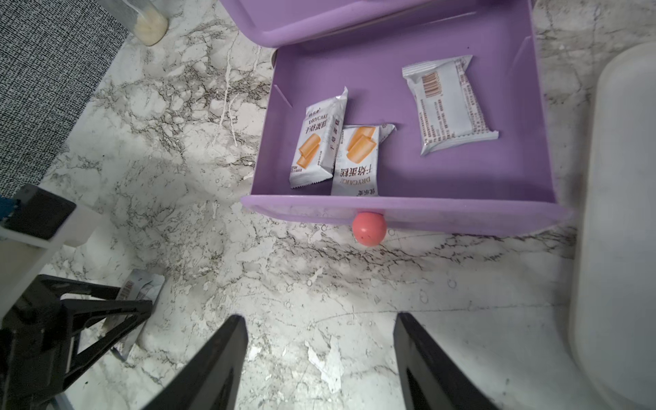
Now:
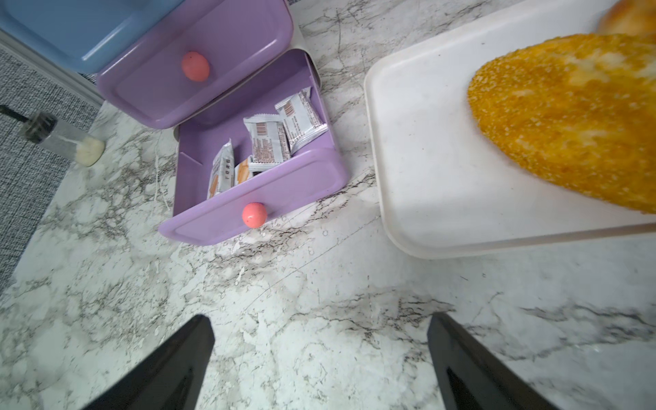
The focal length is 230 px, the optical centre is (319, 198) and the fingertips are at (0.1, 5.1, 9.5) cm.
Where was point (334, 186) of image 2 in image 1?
[492, 232]
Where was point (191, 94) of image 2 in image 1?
[319, 9]
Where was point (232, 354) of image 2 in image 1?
[291, 365]
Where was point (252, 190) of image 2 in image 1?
[379, 208]
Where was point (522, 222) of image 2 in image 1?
out of view
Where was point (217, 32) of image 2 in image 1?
out of view
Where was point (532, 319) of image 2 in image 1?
out of view
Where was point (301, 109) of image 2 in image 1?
[456, 92]
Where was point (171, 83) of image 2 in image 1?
out of view
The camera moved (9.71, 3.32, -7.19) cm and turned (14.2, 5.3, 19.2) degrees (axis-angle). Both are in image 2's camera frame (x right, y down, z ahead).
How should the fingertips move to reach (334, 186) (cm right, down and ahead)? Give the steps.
Same point in image 1: (492, 232)
Lens distortion: small
With the camera's turn undone = (492, 232) rotated by (-14.2, -5.3, -19.2) degrees = (477, 233)
Parallax in x = 477 - 334 = 143 px
Pixels from centre = 477 - 319 = 158 px
Depth = (focal length * move right - pixels from centre * move ahead) / parallax = (230 * 9.71 - 158 * (-7.19)) / 143 = (2233.3 - (-1136.02)) / 143 = 3369.32 / 143 = 23.6 cm
Right of the camera = (x - centre x) * depth / focal length = (334 - 319) * 23.6 / 230 = 1.5 cm
Down from the camera = (y - centre y) * depth / focal length = (186 - 198) * 23.6 / 230 = -1.2 cm
Offset = (right, down, depth) - fingertips = (1.5, -1.2, 23.6) - (0.1, 5.1, 9.5) = (1.4, -6.3, 14.1) cm
Would closing now pinch that exact spot? no
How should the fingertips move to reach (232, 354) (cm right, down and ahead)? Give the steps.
Same point in image 1: (291, 365)
Lens distortion: small
With the camera's turn undone = (291, 365) rotated by (-14.2, -5.3, -19.2) degrees = (343, 478)
Parallax in y = 478 - 354 = 124 px
Pixels from centre = 478 - 198 = 280 px
Depth = (focal length * move down - pixels from centre * move ahead) / parallax = (230 * 3.32 - 280 * (-7.19)) / 124 = (763.6 - (-2013.2)) / 124 = 2776.8 / 124 = 22.4 cm
Right of the camera ≈ -8.4 cm
Down from the camera ≈ 14.2 cm
Offset = (right, down, depth) - fingertips = (-8.4, 14.2, 22.4) - (0.1, 5.1, 9.5) = (-8.5, 9.1, 12.9) cm
Would closing now pinch that exact spot? no
